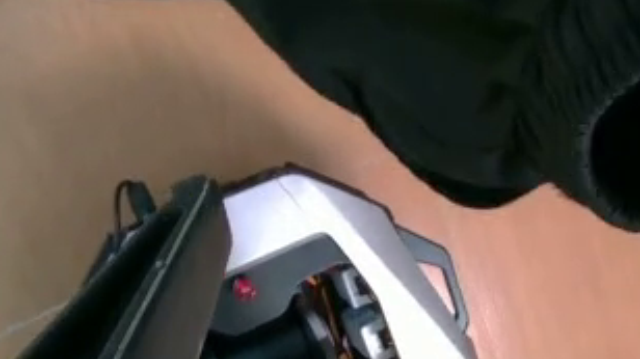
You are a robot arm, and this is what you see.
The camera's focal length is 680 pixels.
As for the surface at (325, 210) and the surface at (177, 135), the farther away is the surface at (177, 135).
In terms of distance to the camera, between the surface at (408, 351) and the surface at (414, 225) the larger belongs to the surface at (414, 225).
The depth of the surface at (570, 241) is one hundred forty-two centimetres.
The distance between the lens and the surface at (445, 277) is one hundred seven centimetres.
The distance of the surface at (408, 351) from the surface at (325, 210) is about twenty-six centimetres.
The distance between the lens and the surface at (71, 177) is one hundred thirteen centimetres.
